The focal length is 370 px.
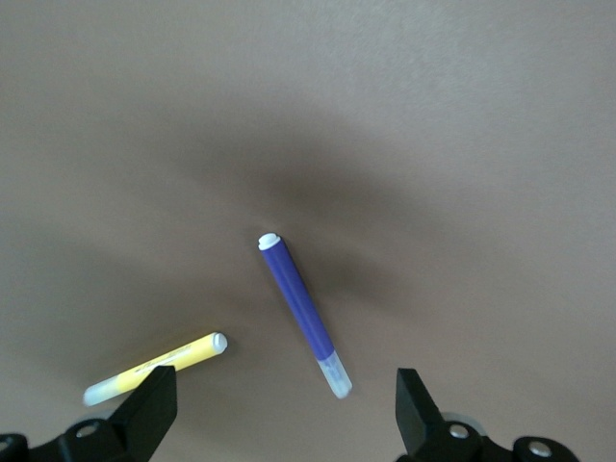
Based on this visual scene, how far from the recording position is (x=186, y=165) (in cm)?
23.3

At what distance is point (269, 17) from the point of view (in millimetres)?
199

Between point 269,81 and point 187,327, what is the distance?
7.23 inches

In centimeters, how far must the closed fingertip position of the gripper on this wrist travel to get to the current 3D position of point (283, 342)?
11.2

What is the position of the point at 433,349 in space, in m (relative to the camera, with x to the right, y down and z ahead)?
(0.087, 0.082, 0.265)

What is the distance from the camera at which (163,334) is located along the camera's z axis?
0.28 m

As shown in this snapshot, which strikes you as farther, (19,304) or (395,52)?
(19,304)

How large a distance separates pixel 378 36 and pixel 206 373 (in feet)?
0.87

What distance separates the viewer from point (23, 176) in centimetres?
24.6

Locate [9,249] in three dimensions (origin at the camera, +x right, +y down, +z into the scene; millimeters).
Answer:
(-219, 11, 269)

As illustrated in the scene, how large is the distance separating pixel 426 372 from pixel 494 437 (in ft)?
0.27

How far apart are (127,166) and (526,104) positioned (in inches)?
9.42

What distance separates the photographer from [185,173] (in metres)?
0.23

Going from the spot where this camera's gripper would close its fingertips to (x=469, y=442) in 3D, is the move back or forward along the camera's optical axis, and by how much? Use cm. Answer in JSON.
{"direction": "back", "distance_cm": 6.5}

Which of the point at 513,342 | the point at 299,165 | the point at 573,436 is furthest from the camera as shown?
the point at 573,436

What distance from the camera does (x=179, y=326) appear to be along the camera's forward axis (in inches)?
10.98

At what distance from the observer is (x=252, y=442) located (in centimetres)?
31.6

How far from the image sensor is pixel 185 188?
0.24 meters

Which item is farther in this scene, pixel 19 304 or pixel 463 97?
pixel 19 304

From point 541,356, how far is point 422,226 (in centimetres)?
13.2

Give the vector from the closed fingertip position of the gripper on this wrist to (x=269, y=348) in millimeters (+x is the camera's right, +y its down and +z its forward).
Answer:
(-21, 23, 114)

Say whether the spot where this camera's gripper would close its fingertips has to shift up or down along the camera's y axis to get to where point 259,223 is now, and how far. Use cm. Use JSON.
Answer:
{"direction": "up", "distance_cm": 7.0}

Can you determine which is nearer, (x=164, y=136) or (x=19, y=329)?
(x=164, y=136)

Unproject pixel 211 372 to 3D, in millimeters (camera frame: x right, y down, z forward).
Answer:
(-78, 108, 292)

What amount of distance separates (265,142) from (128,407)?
0.513 feet

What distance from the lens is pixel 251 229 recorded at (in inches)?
9.64

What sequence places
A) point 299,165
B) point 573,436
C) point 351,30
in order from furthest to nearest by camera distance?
point 573,436 > point 299,165 > point 351,30
